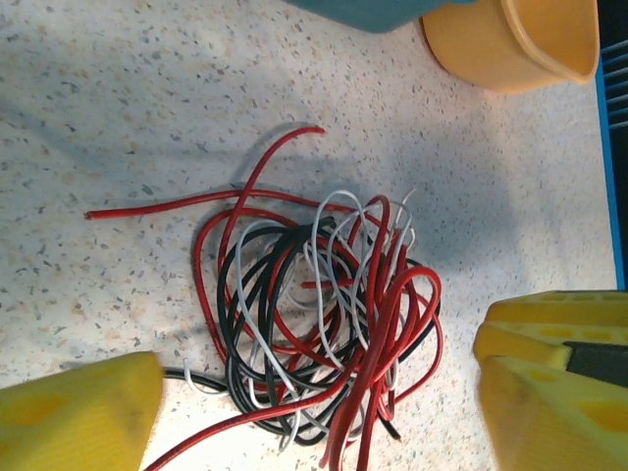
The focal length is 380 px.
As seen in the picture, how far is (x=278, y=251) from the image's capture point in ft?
0.582

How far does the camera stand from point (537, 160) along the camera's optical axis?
37.9 centimetres

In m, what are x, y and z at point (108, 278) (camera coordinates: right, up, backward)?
(-0.079, -0.017, -0.146)

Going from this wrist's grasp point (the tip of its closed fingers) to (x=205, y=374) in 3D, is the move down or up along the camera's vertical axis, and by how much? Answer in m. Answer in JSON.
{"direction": "down", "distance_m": 0.027}

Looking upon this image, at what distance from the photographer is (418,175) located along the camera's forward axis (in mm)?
263

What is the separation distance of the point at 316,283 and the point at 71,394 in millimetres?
129

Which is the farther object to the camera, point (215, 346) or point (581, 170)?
point (581, 170)

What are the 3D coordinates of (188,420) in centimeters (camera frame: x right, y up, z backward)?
(-5.3, -7.8, -16.0)

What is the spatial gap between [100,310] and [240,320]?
5.6 centimetres

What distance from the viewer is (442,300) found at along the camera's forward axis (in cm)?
27.1

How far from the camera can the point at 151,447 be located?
0.151 meters

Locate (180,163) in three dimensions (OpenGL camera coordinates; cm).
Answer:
(-5.8, 3.1, -16.5)

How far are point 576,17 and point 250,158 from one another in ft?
1.043

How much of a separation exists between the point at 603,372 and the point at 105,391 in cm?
13.4

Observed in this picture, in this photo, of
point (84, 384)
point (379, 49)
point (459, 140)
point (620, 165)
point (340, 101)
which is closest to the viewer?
point (84, 384)

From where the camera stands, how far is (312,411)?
0.198 metres

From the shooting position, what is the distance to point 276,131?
0.641ft

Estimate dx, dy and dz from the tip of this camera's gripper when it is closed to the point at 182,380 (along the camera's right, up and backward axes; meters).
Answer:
(-0.057, -0.027, -0.067)

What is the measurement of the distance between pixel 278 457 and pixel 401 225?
0.496ft

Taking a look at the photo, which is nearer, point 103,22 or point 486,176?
point 103,22

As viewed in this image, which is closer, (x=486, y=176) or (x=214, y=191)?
(x=214, y=191)

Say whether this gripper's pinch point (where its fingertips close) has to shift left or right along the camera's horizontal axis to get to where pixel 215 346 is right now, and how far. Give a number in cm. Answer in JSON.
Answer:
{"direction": "left", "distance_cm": 4.5}

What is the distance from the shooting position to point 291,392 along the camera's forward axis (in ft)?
0.571

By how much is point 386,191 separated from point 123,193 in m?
0.153

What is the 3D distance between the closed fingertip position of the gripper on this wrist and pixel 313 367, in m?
0.107

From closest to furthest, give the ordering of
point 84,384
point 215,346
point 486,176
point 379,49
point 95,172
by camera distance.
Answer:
point 84,384 → point 95,172 → point 215,346 → point 379,49 → point 486,176

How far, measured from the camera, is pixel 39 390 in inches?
2.82
